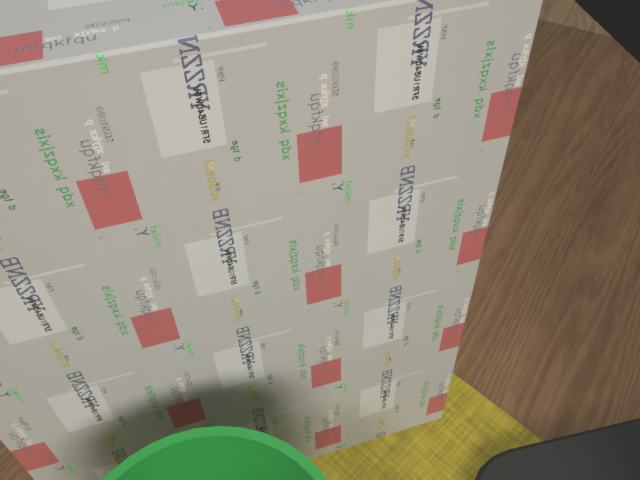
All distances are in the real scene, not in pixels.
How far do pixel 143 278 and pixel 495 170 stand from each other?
104 mm

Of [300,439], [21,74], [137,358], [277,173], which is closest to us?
[21,74]

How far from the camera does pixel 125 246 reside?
0.539 feet

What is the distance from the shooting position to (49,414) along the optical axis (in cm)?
20.5

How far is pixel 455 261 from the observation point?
213 mm

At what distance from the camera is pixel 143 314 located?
185 mm

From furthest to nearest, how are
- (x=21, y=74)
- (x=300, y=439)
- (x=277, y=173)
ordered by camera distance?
(x=300, y=439) > (x=277, y=173) > (x=21, y=74)

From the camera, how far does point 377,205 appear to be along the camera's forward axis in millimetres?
182

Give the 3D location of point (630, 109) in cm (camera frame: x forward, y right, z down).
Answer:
(45.8, 22.0, -9.2)

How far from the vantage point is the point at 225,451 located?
0.648 ft

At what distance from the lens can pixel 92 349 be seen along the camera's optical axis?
189 millimetres

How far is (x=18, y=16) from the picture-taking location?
0.452ft

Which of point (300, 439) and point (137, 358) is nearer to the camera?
point (137, 358)

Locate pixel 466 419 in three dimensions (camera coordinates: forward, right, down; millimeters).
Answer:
(298, 67, 83)

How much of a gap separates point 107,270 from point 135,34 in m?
0.06

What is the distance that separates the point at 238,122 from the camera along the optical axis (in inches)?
5.83

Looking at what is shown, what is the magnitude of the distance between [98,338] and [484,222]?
0.398 ft

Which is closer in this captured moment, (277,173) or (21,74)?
(21,74)

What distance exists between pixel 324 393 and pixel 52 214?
0.13m

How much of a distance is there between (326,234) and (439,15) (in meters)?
0.07

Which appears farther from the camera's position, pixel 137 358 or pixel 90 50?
pixel 137 358

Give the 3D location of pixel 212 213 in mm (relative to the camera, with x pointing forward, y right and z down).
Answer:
(165, -27, -7)

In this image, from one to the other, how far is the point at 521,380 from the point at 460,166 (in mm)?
169
